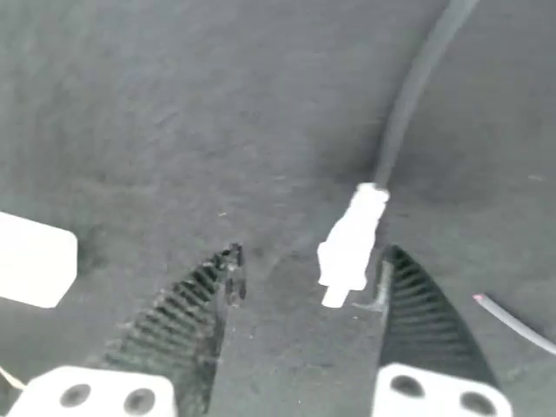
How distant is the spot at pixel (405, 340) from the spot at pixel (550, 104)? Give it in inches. Roughly 3.6 inches.
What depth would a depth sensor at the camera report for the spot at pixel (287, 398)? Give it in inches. Roughly 9.2 inches.
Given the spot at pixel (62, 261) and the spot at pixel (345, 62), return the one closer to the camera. The spot at pixel (345, 62).
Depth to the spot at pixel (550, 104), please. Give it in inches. Roughly 4.9 inches.
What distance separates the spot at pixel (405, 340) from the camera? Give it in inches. Roughly 3.5 inches.
